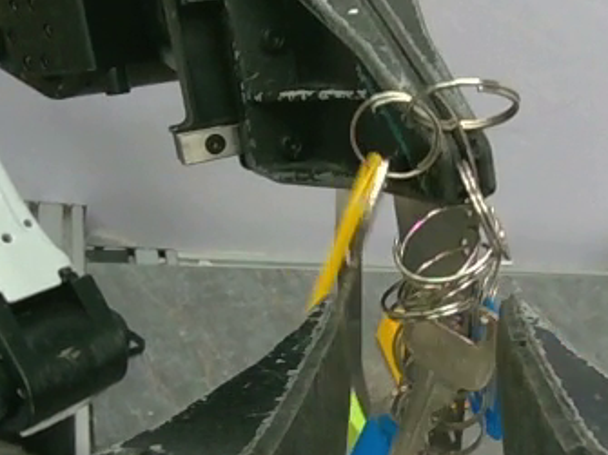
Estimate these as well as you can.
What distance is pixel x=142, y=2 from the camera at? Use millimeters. ~331 mm
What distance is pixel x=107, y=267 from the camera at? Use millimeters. ~764 mm
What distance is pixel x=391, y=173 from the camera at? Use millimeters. ~174 mm
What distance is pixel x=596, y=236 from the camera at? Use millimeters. ~1003 mm
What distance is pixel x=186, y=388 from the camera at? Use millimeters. ~657 mm
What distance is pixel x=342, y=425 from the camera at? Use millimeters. ~127 mm
